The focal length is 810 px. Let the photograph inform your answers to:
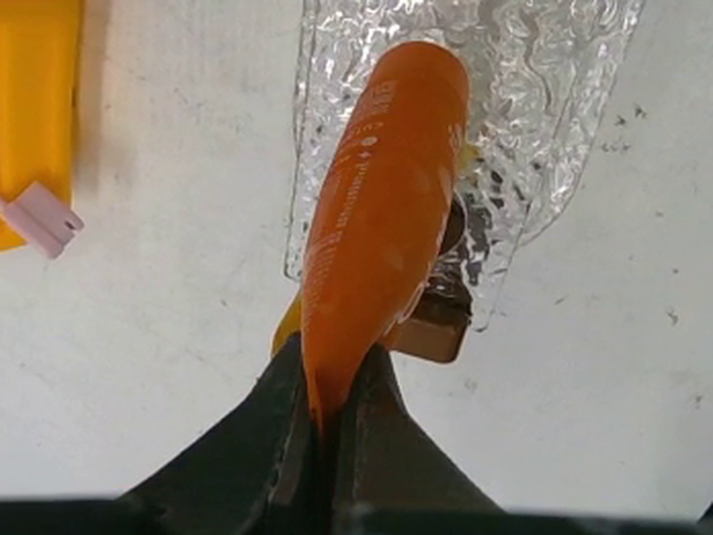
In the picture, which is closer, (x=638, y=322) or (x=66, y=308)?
(x=638, y=322)

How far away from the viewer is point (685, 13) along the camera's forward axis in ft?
0.89

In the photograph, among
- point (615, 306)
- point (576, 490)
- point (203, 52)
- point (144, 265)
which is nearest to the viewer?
point (203, 52)

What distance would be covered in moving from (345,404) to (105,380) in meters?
0.40

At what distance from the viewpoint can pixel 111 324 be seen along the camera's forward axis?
444mm

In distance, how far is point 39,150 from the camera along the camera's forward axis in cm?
33.1

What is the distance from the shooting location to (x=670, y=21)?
0.27 m

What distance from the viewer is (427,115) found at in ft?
0.61

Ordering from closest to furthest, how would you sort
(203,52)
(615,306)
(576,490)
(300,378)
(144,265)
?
(300,378), (203,52), (615,306), (144,265), (576,490)

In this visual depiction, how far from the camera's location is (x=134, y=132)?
359 millimetres

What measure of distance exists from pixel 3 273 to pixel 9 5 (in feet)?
0.66

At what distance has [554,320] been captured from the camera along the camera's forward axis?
0.37 m

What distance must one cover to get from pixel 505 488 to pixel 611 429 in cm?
7.9

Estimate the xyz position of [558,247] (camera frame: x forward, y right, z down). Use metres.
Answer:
(0.343, 0.086, -0.009)

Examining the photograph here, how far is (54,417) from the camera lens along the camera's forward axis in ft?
1.69

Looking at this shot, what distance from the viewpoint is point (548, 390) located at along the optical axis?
1.300ft

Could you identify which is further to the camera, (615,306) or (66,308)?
(66,308)

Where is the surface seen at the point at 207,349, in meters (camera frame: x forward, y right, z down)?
(0.437, -0.080, 0.044)

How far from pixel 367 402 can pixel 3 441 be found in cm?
51.3

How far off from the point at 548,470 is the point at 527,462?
0.01 metres

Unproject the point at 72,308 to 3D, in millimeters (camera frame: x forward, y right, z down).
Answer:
(444, -156, 22)

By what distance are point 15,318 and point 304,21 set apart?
26.6 cm
